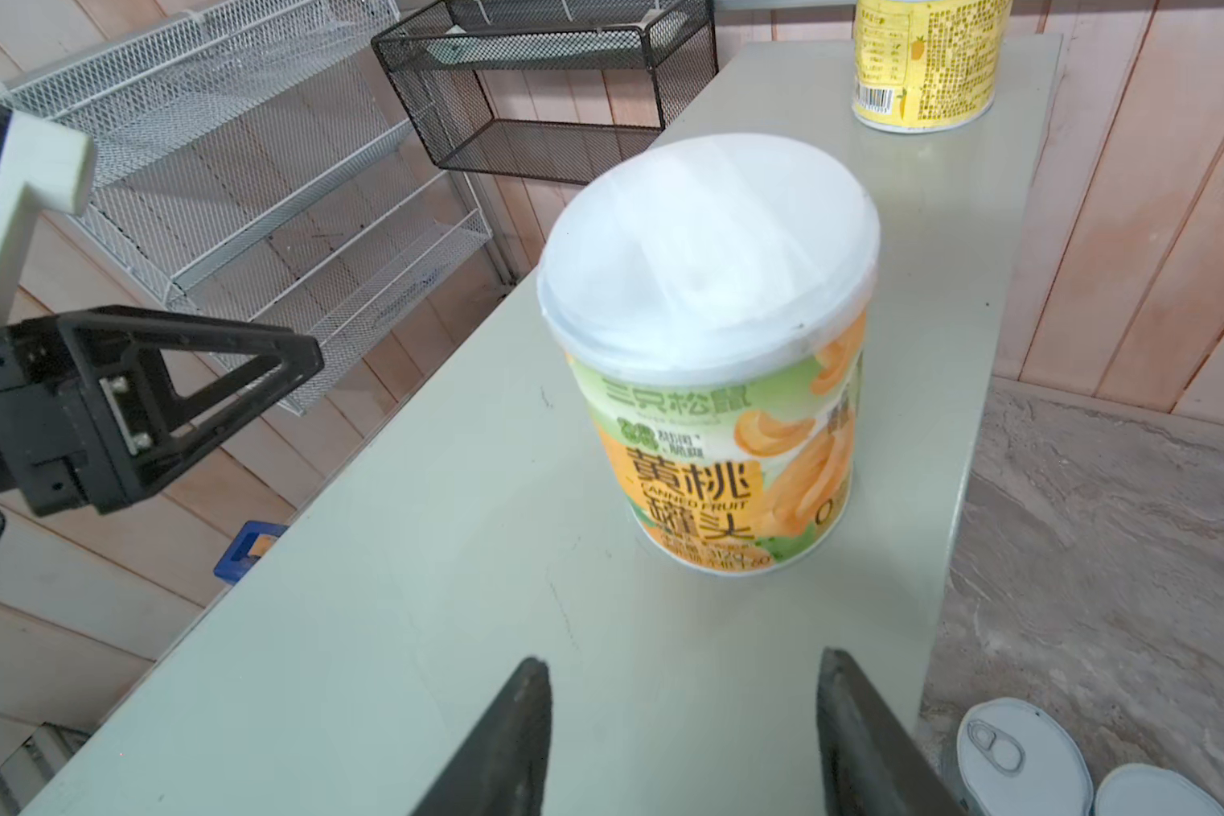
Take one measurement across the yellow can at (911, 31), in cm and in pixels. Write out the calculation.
Actual span ≈ 6.8 cm
Edges: (855, 27), (1001, 38)
Apparent span = √((1001 - 855)² + (38 - 27)²) = 146 px
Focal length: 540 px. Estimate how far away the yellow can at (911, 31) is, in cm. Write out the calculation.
Distance from the camera = focal length × actual span / apparent span = 540 × 6.8 / 146 = 25.2 cm
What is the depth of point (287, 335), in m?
0.240
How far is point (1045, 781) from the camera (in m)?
0.335
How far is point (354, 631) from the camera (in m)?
0.167
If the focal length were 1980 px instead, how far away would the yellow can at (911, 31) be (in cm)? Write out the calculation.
Distance from the camera = focal length × actual span / apparent span = 1980 × 6.8 / 146 = 92.2 cm
